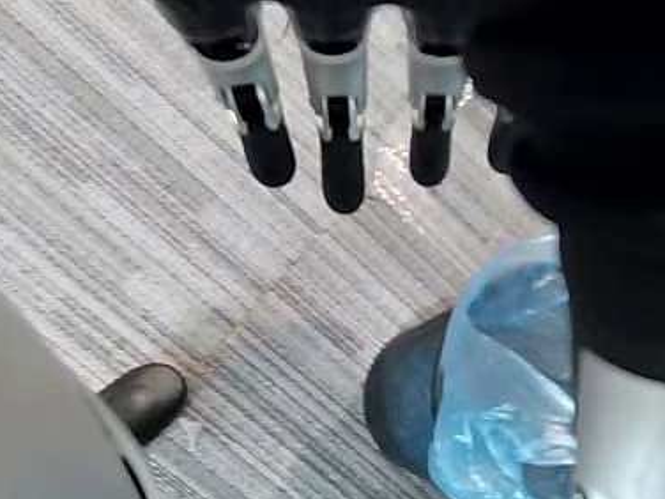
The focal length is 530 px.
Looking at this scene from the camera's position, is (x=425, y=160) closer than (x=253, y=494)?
Yes

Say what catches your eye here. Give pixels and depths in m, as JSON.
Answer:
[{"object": "blue bag", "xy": [513, 406], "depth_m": 0.267}]

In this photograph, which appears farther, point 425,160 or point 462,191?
point 462,191

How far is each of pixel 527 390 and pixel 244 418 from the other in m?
0.363

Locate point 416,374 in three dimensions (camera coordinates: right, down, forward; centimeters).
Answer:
(7.7, 11.4, 47.4)

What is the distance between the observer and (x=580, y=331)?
0.207ft

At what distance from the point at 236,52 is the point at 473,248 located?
1.902 feet

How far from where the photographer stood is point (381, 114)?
689 mm

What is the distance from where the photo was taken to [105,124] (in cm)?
60.2

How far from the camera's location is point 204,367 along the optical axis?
22.04 inches

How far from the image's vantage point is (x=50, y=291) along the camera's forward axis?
0.547 metres

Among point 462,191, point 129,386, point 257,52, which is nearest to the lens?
point 257,52

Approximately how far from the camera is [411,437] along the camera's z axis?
48.8 centimetres

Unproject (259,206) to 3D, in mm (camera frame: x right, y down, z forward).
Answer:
(-79, -47, 618)

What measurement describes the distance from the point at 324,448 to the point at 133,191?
335mm

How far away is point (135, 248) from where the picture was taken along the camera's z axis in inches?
22.65

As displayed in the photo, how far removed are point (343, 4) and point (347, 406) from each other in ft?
1.808

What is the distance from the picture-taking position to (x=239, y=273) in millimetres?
594
